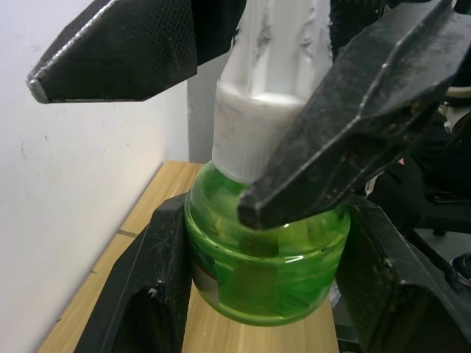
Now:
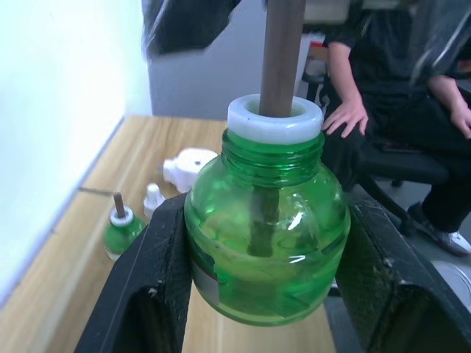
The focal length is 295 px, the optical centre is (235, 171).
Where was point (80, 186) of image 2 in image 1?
[118, 230]
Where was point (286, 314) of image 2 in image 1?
on the gripper
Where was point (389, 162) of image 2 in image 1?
[427, 211]
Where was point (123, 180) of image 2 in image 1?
hidden
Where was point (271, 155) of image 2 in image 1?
moved
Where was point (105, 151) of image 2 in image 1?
[143, 196]
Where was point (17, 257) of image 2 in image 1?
[60, 294]
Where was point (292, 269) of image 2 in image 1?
moved
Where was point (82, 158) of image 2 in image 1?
[122, 202]
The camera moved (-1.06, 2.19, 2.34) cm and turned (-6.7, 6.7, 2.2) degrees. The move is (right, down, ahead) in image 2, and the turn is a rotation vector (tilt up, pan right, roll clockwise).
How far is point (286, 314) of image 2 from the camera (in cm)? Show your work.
Same point in image 1: it moves with the camera, so can't triangulate
Depth by eye: about 7.4 cm
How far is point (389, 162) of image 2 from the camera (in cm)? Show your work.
Same point in image 1: (427, 211)
Lens distortion: small
With the camera's turn undone = (427, 211) rotated by (6.7, -6.7, -2.2) degrees = (381, 169)
Parallax in x = 381 - 389 = -8 px, too small to triangulate
Depth by eye: about 89.3 cm
